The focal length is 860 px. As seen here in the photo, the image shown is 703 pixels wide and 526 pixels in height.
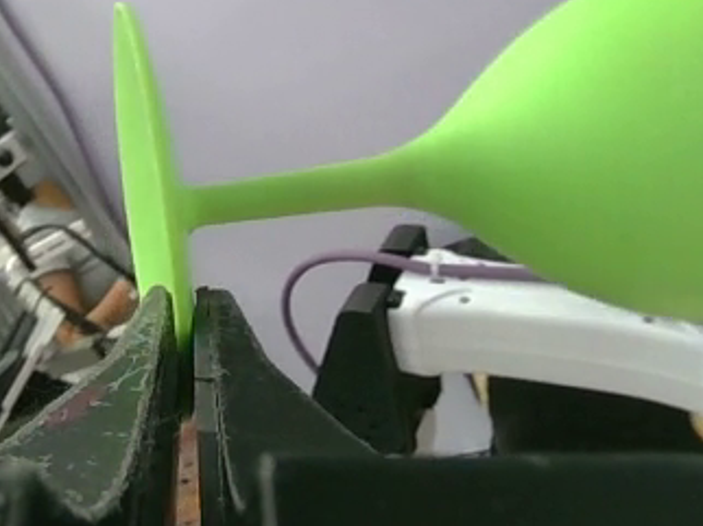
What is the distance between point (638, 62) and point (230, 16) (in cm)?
73.5

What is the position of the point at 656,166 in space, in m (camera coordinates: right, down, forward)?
(0.046, -0.015, 0.138)

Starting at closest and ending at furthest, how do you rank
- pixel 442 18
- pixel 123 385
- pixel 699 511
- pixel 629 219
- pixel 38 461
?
1. pixel 699 511
2. pixel 38 461
3. pixel 123 385
4. pixel 629 219
5. pixel 442 18

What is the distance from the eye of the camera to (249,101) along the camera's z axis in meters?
0.86

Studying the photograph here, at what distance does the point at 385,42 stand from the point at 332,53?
0.05m

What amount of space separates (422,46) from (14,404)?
28.72 inches

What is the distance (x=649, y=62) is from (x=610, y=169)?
0.057 ft

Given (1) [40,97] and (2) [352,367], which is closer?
(2) [352,367]

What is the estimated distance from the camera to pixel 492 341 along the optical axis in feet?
1.60

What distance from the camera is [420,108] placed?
83.1cm

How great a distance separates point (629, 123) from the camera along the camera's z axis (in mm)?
138

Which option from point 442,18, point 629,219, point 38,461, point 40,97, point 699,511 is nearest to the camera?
point 699,511

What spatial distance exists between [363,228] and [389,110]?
129mm

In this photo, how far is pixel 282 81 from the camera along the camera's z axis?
2.774ft

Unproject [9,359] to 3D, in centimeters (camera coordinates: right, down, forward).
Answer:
(-45.7, 13.0, 110.7)

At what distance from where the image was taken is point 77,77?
89.4 cm

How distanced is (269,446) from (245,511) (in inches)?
1.59

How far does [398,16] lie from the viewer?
0.79 meters

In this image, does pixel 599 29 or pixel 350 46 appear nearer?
pixel 599 29

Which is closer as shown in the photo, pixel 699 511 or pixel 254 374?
pixel 699 511

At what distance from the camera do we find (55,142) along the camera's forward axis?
0.92 metres

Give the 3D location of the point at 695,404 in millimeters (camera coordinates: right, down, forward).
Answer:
(163, 67, 448)

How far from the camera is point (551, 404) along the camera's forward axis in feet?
2.47
